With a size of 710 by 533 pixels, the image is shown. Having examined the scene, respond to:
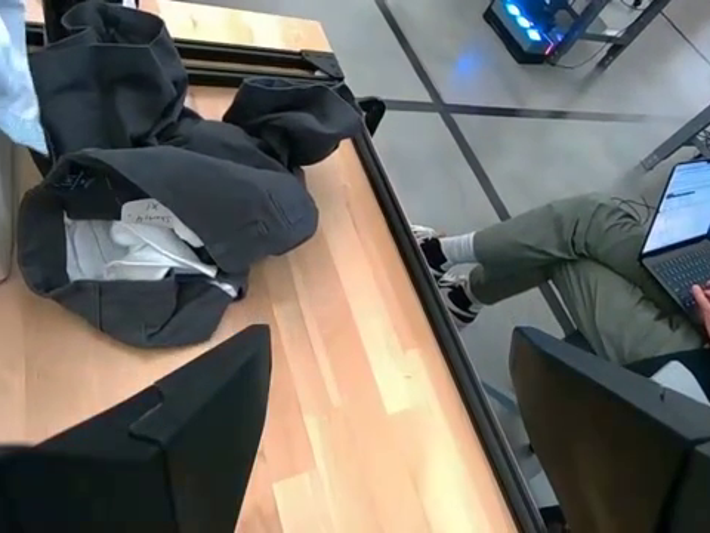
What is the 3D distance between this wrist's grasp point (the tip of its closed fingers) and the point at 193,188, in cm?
37.5

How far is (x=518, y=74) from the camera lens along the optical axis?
2.831 metres

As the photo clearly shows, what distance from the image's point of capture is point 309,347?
53.5 cm

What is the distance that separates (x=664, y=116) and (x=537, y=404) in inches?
153.01

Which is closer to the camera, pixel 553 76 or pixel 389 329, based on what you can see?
pixel 389 329

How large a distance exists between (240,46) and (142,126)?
0.326m

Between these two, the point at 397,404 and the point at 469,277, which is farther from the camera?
the point at 469,277

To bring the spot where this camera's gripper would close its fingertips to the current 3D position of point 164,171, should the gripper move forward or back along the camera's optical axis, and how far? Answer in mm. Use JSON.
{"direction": "forward", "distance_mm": 314}

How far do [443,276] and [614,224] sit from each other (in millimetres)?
514

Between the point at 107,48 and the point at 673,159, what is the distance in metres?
3.186

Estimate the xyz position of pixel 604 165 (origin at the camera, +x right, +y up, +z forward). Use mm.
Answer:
(1355, 551, 2633)

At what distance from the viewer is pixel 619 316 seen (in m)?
1.033

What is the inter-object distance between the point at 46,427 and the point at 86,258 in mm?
152

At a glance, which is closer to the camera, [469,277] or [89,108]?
[89,108]

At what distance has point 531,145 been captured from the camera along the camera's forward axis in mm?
2483

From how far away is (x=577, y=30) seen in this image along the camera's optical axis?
2.845m

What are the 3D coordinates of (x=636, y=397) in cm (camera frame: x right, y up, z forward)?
(4.1, -1.9, 7.0)

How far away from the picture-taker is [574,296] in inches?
44.70

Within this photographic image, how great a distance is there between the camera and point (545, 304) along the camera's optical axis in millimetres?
1850

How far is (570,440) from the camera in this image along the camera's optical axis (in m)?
0.083

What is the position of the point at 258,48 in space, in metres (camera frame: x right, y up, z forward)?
(-0.153, 0.344, 0.758)

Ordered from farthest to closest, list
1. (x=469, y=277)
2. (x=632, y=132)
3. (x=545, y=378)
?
1. (x=632, y=132)
2. (x=469, y=277)
3. (x=545, y=378)

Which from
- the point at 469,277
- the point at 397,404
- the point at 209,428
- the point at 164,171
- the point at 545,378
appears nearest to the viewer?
the point at 209,428

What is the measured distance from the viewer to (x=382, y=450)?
1.647 ft

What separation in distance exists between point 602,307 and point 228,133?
0.907 m

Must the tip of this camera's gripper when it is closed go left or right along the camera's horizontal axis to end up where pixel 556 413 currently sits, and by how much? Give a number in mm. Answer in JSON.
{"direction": "right", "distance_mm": 27}

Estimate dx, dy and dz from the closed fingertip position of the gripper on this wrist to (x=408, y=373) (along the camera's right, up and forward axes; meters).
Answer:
(0.054, -0.106, 0.453)
